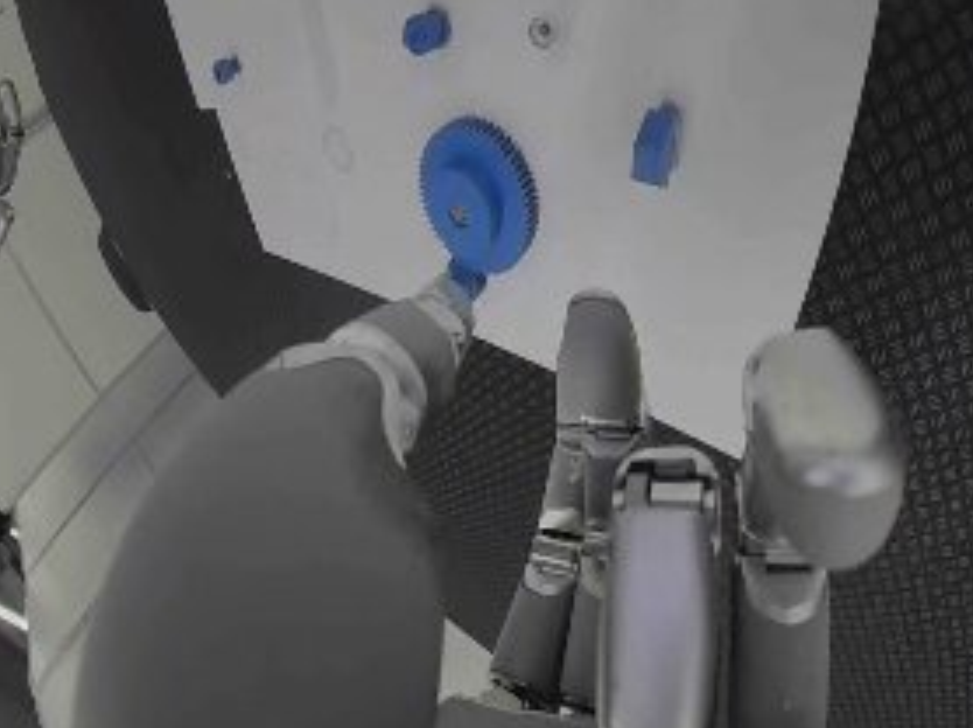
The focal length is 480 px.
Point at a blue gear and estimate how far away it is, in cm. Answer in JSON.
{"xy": [477, 183], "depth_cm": 18.5}
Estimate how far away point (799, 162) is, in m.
0.120
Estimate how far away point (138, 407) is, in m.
1.643
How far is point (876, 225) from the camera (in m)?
0.118
